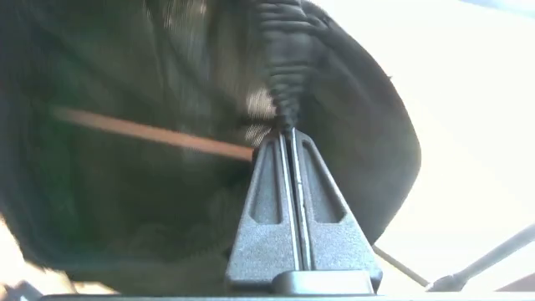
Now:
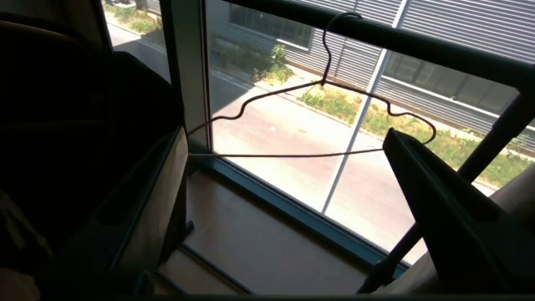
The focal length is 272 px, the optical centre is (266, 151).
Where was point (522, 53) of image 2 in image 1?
out of view
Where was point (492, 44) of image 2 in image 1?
out of view
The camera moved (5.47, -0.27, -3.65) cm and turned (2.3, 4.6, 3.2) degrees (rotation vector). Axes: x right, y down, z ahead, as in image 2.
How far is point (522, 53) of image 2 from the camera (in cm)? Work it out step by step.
Match in image 1: out of view, so can't triangulate
Depth: about 66.2 cm
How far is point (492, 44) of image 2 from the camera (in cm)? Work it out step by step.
Match in image 1: out of view, so can't triangulate
Depth: about 68.5 cm
